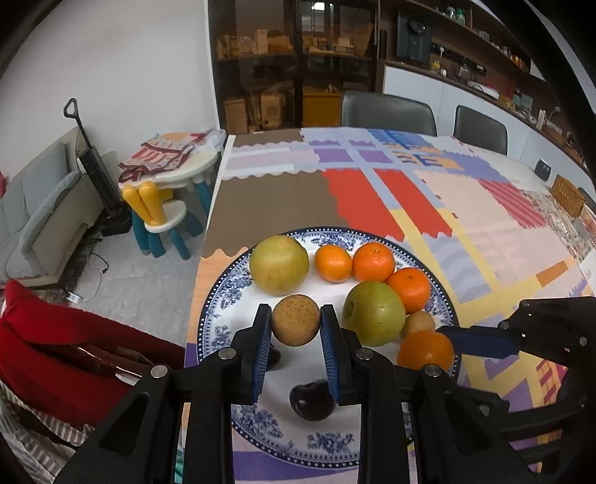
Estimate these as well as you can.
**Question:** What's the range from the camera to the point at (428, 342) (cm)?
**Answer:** 10.3 centimetres

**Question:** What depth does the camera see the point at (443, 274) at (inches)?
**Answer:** 8.3 inches

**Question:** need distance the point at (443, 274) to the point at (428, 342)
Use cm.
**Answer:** 14.2 centimetres

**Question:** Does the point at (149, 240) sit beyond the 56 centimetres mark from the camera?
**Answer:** Yes

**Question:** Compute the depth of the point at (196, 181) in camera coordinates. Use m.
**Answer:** 1.009 metres

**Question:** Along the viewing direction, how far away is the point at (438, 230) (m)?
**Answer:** 0.259 metres

